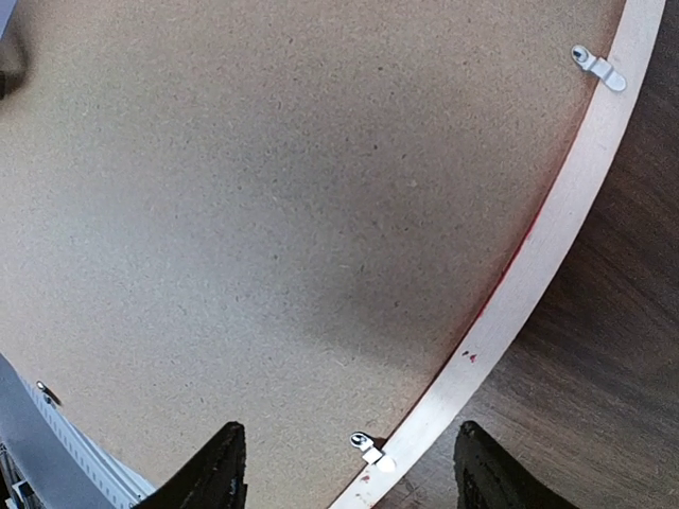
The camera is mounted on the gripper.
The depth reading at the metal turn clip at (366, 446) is 15.7 centimeters.
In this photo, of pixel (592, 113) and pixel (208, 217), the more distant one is pixel (208, 217).
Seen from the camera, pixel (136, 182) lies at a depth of 20.1 centimeters.
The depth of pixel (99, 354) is 22.0 centimeters.
